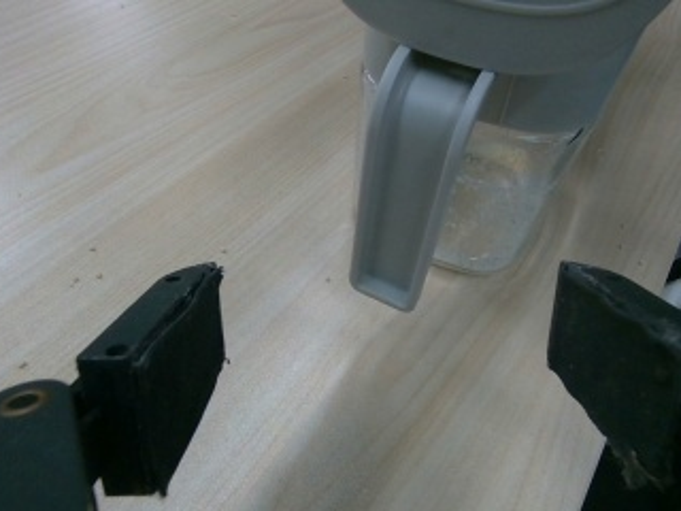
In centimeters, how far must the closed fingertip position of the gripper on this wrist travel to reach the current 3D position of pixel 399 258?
1.9

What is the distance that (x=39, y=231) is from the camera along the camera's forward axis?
7.36 inches

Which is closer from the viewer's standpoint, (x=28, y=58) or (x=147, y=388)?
(x=147, y=388)

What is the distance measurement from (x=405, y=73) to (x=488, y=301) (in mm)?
99

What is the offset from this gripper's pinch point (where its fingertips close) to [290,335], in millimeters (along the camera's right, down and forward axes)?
(-30, 20, 49)

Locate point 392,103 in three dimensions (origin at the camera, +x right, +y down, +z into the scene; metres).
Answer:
(0.012, -0.034, 0.104)

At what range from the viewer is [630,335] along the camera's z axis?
73 millimetres

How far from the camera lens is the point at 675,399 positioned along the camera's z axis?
0.209 ft

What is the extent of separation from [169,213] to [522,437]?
157mm

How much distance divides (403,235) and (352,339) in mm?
52

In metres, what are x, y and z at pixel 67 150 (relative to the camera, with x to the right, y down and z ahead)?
(-0.127, -0.049, 0.217)

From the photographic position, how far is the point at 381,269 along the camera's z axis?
137mm

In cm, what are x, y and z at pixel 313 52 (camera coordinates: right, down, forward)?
(-1.6, -12.2, 27.8)

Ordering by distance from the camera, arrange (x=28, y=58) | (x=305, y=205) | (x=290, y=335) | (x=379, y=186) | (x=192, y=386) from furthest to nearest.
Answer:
(x=28, y=58)
(x=305, y=205)
(x=290, y=335)
(x=379, y=186)
(x=192, y=386)

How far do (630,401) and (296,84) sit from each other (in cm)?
22.9

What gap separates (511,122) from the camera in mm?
121

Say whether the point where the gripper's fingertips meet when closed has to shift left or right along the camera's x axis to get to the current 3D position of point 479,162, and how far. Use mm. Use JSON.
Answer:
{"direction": "right", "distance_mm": 29}

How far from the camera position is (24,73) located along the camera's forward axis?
0.254 m

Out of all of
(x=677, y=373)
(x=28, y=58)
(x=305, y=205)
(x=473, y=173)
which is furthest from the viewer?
(x=28, y=58)

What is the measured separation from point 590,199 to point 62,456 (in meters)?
0.217

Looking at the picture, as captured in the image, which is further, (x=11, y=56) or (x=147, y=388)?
(x=11, y=56)

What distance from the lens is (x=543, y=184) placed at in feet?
0.472

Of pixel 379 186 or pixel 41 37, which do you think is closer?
pixel 379 186

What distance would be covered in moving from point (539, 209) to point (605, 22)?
3.13 inches

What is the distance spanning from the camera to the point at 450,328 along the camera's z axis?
0.541 ft

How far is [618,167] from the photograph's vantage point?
22.1 centimetres

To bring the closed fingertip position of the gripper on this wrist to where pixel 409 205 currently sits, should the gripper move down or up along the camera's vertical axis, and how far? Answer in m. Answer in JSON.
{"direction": "up", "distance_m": 0.020}
